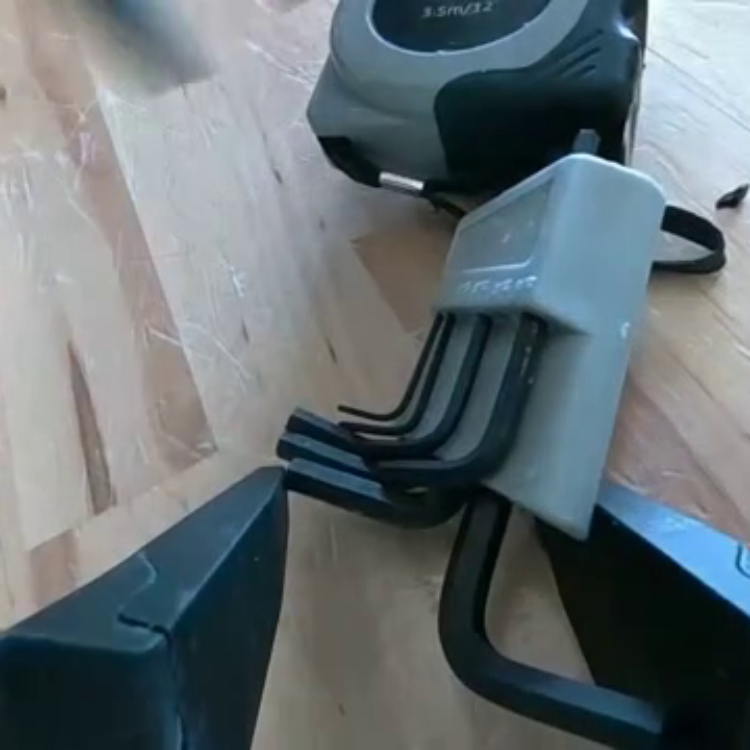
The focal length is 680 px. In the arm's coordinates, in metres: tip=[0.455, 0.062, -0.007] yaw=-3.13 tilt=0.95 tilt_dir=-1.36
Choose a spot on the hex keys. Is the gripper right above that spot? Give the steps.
Hex keys: pixel (515, 396)
Where the gripper would land: (423, 490)
Error right in the picture ≈ 0.017 m
Error up in the picture ≈ 0.004 m
Picture right, in the arm's axes = (cos(yaw), sin(yaw)) = (cos(-3.13), sin(-3.13)) = (-1.000, -0.012)
Picture up, in the arm's axes = (-sin(yaw), cos(yaw)) = (0.012, -1.000)
Move = error right × picture right + error up × picture up = 0.017 × (-1.000, -0.012) + 0.004 × (0.012, -1.000) = (-0.017, -0.004) m
New position = tip + move = (0.455, 0.062) + (-0.017, -0.004) = (0.438, 0.058) m
Distance to move = √((-0.017)² + (-0.004)²) = 0.017 m
Lined up (within 0.02 m)? 0.017 < 0.02, so yes
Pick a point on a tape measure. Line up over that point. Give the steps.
Tape measure: pixel (482, 76)
Where the gripper would land: (423, 490)
Error right in the picture ≈ 0.019 m
Error up in the picture ≈ 0.059 m
Picture right, in the arm's axes = (cos(yaw), sin(yaw)) = (cos(-3.13), sin(-3.13)) = (-1.000, -0.012)
Picture up, in the arm's axes = (-sin(yaw), cos(yaw)) = (0.012, -1.000)
Move = error right × picture right + error up × picture up = 0.019 × (-1.000, -0.012) + 0.059 × (0.012, -1.000) = (-0.018, -0.059) m
New position = tip + move = (0.455, 0.062) + (-0.018, -0.059) = (0.437, 0.003) m
Distance to move = √((-0.018)² + (-0.059)²) = 0.062 m
Lined up before moving (within 0.02 m)? 0.062 ≥ 0.02, so no
